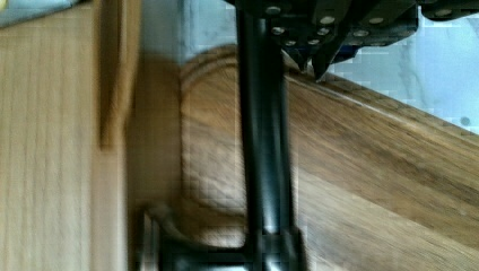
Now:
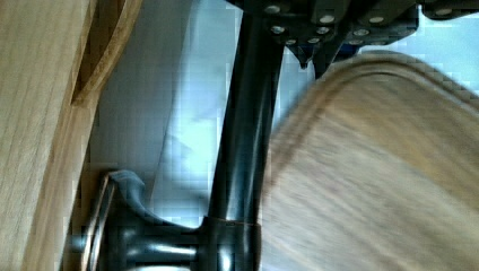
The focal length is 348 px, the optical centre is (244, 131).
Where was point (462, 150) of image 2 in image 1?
[313, 126]
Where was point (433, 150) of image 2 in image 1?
hidden
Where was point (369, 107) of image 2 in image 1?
[221, 102]
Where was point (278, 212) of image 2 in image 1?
hidden
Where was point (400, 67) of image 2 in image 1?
hidden
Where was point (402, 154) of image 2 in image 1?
hidden
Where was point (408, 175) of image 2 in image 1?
hidden
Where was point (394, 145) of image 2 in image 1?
hidden
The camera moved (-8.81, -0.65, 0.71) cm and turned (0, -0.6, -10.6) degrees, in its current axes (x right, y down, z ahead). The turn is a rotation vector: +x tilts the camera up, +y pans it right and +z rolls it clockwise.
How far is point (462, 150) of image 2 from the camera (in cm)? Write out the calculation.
Same point in image 1: (313, 126)
Lens distortion: small
Without the rotation = (313, 126) rotated by (0, 0.6, 10.6) degrees = (317, 139)
Shift in x = 317 - 462 = -145 px
Pixels from centre = 317 - 244 = 73 px
Depth = (focal length * move right - pixels from centre * move ahead) / shift = (348 * (-8.81) - 73 * 0.71) / (-145) = (-3065.88 - 51.83) / (-145) = -3117.71 / (-145) = 21.5 cm
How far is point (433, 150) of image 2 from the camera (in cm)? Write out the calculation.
Same point in image 1: hidden, so can't triangulate
Estimated depth ≈ 21.6 cm
